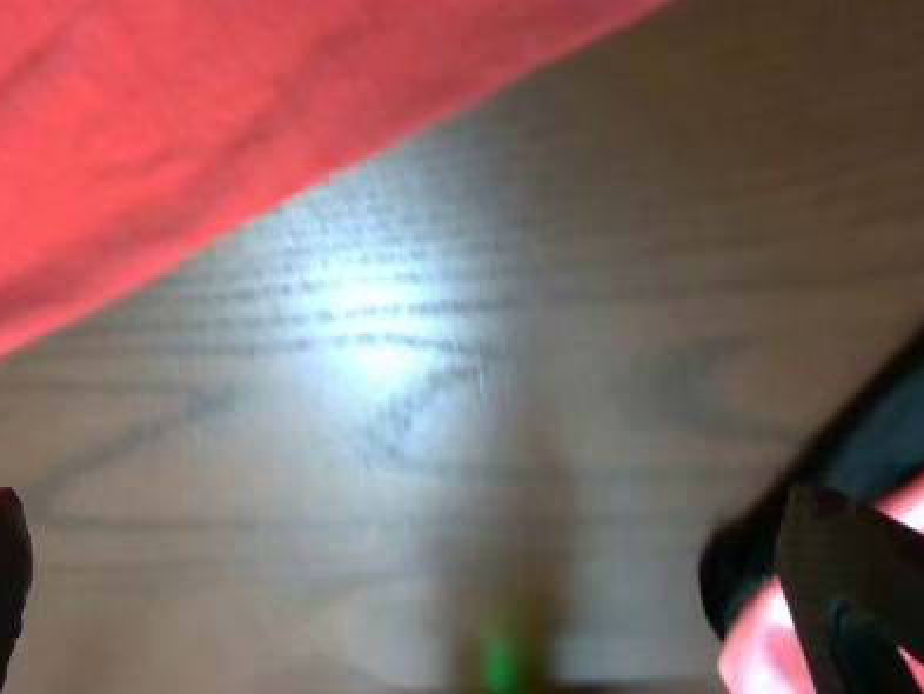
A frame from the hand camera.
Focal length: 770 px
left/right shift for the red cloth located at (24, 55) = 101 mm left
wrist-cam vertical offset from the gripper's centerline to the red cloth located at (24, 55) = 38 mm up
